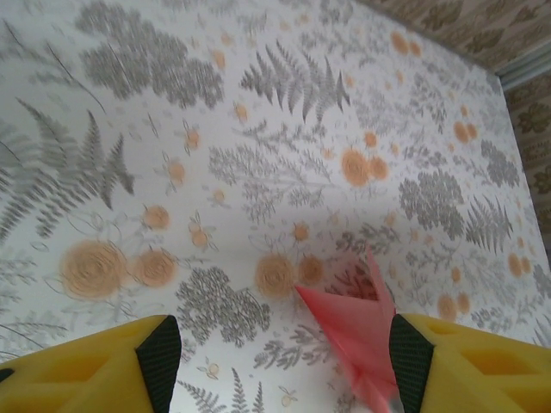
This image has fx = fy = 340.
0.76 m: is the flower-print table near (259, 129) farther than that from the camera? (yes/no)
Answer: no
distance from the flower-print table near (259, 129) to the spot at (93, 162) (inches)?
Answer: 6.2 in
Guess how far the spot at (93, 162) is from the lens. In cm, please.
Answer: 25.0 cm
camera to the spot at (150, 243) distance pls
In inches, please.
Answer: 10.1 in
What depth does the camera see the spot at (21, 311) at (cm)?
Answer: 20.7 cm
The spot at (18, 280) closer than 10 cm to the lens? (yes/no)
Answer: no
